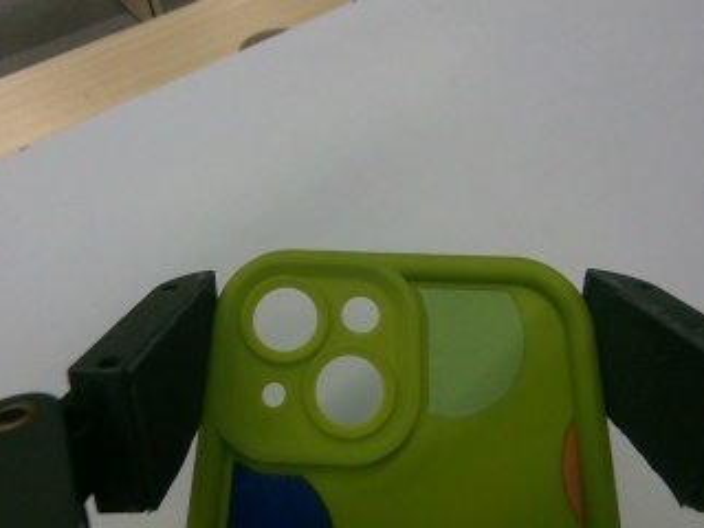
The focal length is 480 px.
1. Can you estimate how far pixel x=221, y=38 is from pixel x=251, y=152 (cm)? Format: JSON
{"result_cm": 13.2}
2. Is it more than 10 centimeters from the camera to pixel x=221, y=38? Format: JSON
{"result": true}
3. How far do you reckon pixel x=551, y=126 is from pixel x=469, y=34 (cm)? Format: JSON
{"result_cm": 8.3}
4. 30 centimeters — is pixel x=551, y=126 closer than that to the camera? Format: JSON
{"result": true}
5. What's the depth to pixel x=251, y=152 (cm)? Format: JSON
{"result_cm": 22.5}
